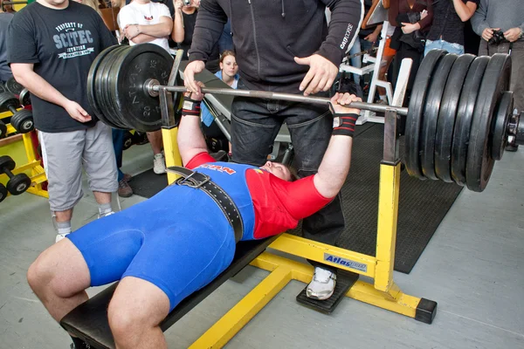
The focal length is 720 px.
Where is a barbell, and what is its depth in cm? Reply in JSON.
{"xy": [433, 113], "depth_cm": 253.5}
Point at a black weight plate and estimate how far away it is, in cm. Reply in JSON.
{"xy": [485, 119], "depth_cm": 246.9}
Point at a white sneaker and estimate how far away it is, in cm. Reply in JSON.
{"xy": [321, 284], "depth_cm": 316.0}
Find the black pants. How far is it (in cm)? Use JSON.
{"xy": [305, 142], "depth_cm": 303.7}
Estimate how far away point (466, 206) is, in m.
3.962
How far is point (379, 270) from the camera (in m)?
2.964
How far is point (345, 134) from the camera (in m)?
2.768
